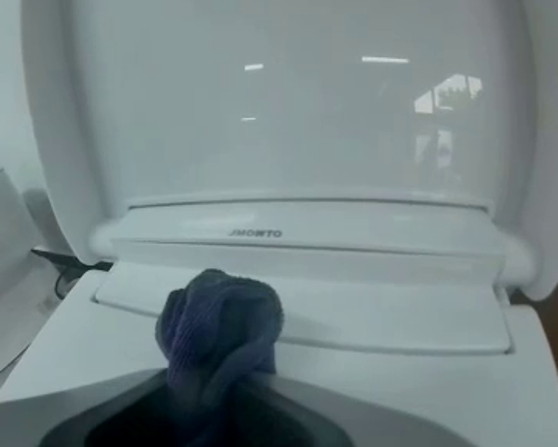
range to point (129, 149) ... 178 millimetres
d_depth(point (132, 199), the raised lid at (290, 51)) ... 49 millimetres
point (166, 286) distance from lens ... 164 millimetres
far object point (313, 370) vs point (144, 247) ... point (144, 247)
